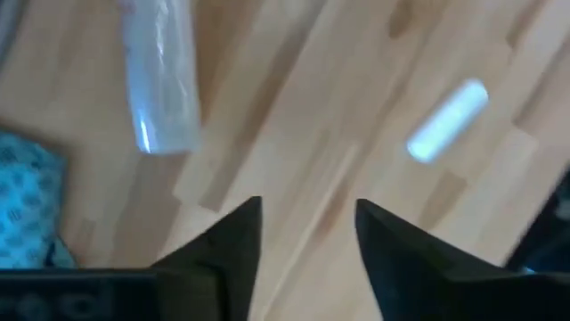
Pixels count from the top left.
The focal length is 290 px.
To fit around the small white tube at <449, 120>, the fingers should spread 3.2 centimeters.
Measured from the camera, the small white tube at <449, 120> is 25.8 centimeters away.
